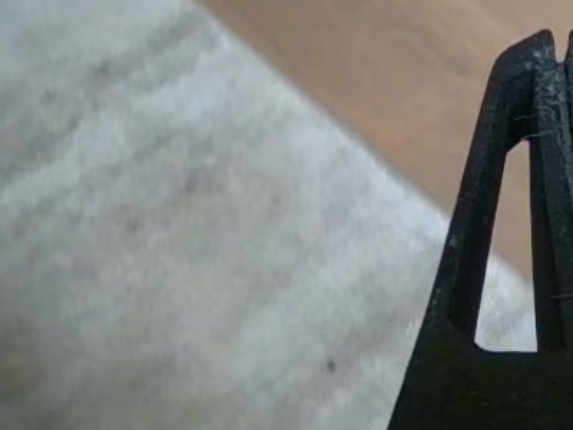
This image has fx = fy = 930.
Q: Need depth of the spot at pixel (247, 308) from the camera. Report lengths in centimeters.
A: 94.2 centimeters
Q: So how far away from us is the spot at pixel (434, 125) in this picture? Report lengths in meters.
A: 1.043 meters
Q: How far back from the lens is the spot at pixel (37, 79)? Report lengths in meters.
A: 1.180 meters
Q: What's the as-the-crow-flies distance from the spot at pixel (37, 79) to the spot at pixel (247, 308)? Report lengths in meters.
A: 0.431 meters
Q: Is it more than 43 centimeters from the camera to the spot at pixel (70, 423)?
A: yep
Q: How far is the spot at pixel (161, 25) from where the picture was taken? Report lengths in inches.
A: 47.4 inches
